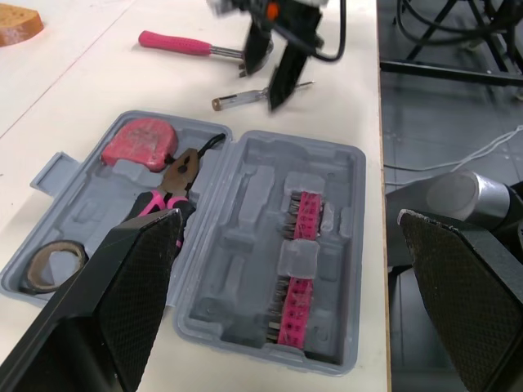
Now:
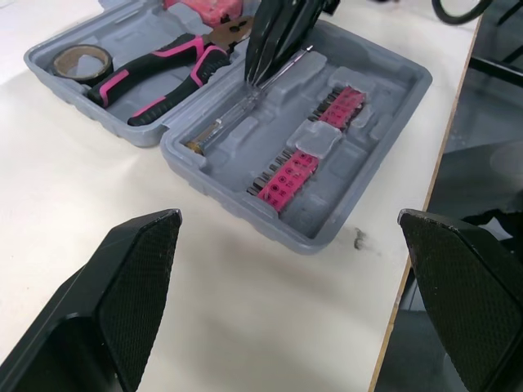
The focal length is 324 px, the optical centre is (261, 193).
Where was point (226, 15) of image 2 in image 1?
[168, 155]
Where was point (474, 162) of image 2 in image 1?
[418, 199]
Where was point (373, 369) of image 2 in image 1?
out of view
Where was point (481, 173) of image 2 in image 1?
[428, 209]
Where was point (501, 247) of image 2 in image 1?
on the gripper
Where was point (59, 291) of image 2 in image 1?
on the gripper
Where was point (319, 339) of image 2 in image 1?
out of view
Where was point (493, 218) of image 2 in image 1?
hidden
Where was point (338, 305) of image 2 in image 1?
out of view
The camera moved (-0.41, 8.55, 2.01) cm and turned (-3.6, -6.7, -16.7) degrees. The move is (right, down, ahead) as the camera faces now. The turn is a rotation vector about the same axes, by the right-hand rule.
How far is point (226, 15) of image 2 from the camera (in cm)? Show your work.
Match in image 1: (168, 155)
Lens distortion: small
Corrected for the turn = (168, 155) rotated by (3.6, 6.7, 16.7) degrees = (224, 116)
Disparity in y = 116 - 15 = 101 px
Pixels from centre = 116 - 193 = -77 px
Depth = (focal length * move down - pixels from centre * move ahead) / disparity = (324 * 8.55 - (-77) * 2.01) / 101 = (2770.2 - (-154.77)) / 101 = 2924.97 / 101 = 29.0 cm
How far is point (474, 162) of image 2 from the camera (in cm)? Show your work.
Match in image 1: (418, 199)
Lens distortion: small
Corrected for the turn = (418, 199) rotated by (3.6, 6.7, 16.7) degrees = (460, 232)
Disparity in y = 232 - 162 = 70 px
Pixels from centre = 232 - 193 = 39 px
Depth = (focal length * move down - pixels from centre * move ahead) / disparity = (324 * 8.55 - 39 * 2.01) / 70 = (2770.2 - 78.39) / 70 = 2691.81 / 70 = 38.5 cm
